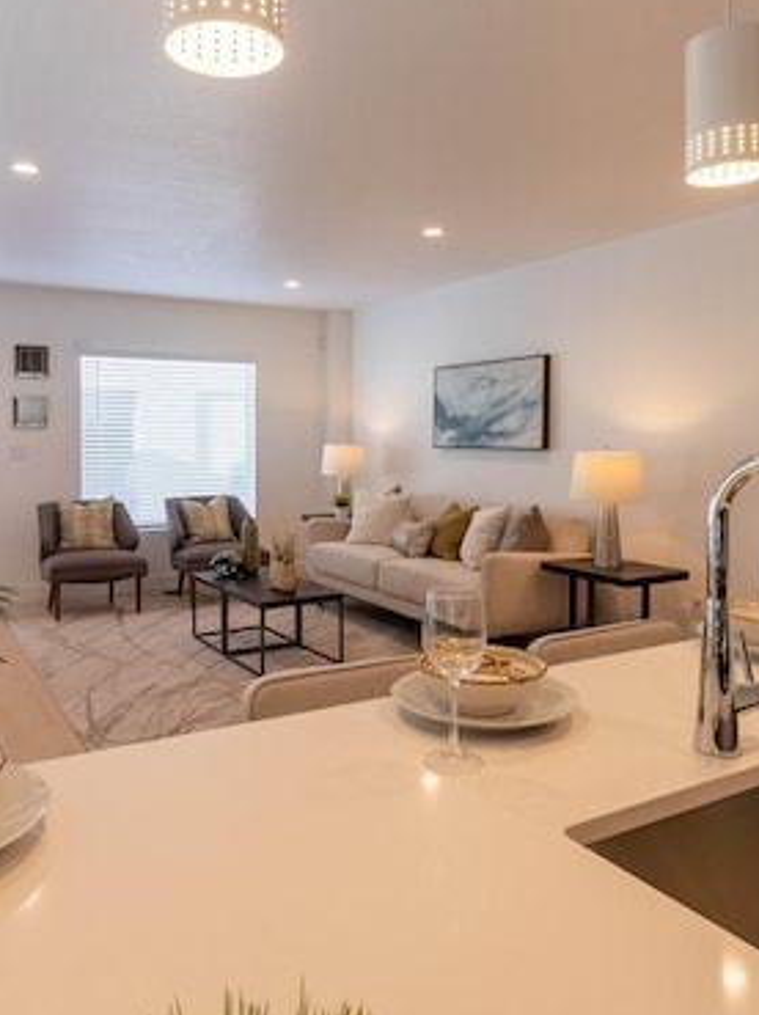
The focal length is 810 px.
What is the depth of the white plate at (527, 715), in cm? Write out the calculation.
Edge pixels: (390, 699), (576, 707)
Physical size: about 26.8 cm
Size in the image = sqrt((576 - 390)^2 + (707 - 699)^2) = 186 px
Depth = focal length * physical size / size in the image = 810 * 26.8 / 186 = 116.7 cm
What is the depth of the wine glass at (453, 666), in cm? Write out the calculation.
Edge pixels: (454, 590), (454, 773)
Physical size: about 23.7 cm
Size in the image = 773 - 590 = 183 px
Depth = focal length * physical size / size in the image = 810 * 23.7 / 183 = 104.9 cm
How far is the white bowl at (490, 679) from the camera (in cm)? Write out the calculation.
Edge pixels: (427, 680), (540, 658)
Physical size: about 16.1 cm
Size in the image = sqrt((540 - 427)^2 + (680 - 658)^2) = 115 px
Depth = focal length * physical size / size in the image = 810 * 16.1 / 115 = 113.4 cm
